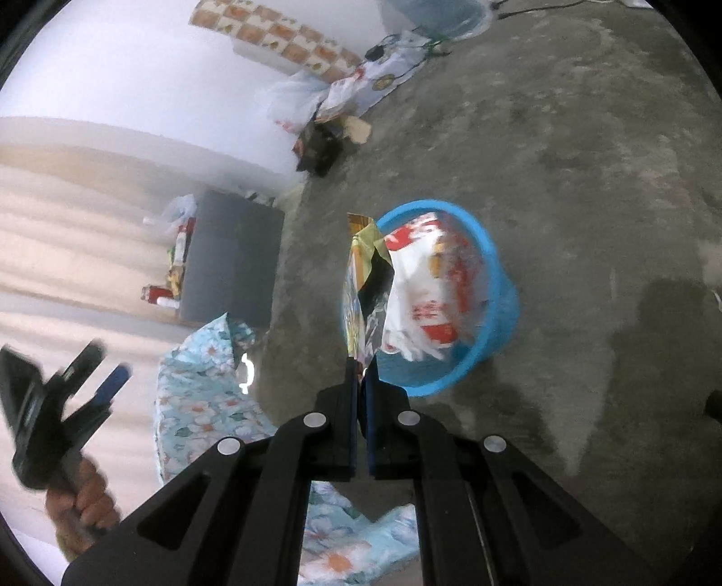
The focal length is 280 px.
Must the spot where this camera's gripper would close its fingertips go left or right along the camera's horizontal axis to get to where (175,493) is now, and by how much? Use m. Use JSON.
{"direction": "left", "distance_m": 0.047}

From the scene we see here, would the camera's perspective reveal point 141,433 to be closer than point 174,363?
No

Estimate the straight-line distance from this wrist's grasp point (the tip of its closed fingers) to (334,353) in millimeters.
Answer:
677

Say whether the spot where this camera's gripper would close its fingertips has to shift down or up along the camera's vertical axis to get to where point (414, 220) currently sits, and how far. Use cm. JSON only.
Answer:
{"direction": "up", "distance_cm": 14.1}

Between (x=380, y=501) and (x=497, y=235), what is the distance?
0.66m

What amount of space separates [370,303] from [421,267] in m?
0.24

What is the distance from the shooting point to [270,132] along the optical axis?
1.02 m

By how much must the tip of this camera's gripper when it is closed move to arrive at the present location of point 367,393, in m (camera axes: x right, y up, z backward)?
(0.002, 0.001, 0.029)

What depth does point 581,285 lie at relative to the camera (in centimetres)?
33.9

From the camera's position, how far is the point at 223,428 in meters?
0.37

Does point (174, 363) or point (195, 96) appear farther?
point (195, 96)

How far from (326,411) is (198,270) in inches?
42.43

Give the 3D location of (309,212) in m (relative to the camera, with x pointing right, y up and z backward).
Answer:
(-0.193, 0.334, -1.051)

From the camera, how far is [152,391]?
3.298 ft

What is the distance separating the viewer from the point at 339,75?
33.21 inches

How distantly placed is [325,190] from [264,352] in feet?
2.40

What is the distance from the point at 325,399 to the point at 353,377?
0.01 meters

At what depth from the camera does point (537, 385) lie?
37.5cm

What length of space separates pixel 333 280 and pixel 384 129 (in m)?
0.52

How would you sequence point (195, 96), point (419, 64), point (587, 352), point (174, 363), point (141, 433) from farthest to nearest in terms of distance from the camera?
point (141, 433)
point (195, 96)
point (419, 64)
point (174, 363)
point (587, 352)

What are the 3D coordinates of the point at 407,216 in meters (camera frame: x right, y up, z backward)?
(0.068, 0.113, -0.372)

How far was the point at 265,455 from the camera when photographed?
70mm

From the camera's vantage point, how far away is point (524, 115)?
0.42 metres

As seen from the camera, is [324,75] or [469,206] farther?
[324,75]

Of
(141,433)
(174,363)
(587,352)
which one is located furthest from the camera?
(141,433)

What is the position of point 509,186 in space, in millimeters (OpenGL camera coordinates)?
(291, 215, -453)

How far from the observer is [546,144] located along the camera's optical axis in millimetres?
388
